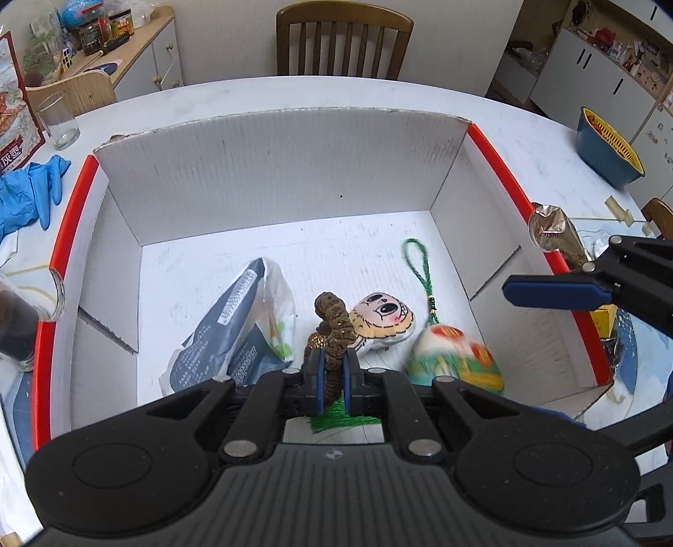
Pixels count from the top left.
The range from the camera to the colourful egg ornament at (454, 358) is 18 cm.
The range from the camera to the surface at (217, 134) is 18 cm.
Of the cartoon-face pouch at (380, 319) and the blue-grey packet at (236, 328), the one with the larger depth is the cartoon-face pouch.
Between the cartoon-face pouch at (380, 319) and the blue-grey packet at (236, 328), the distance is 9 cm.
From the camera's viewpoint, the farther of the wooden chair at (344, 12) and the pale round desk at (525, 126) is the wooden chair.
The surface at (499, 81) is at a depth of 225 cm.
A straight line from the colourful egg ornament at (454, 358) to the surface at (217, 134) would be 21 cm long.
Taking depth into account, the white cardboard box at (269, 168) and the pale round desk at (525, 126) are 51 cm apart.
